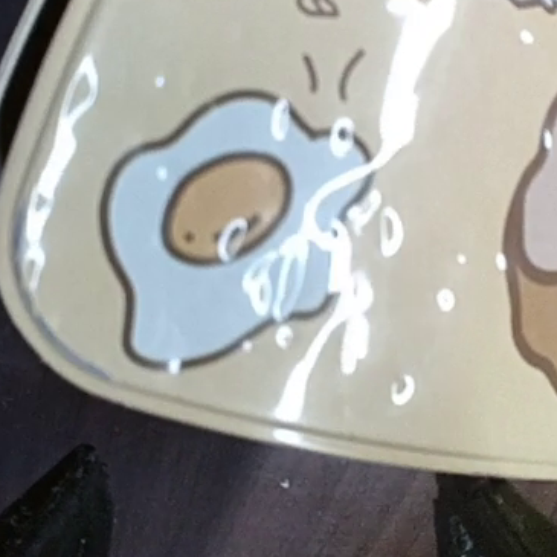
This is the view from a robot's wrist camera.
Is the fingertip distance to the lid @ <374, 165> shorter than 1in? no
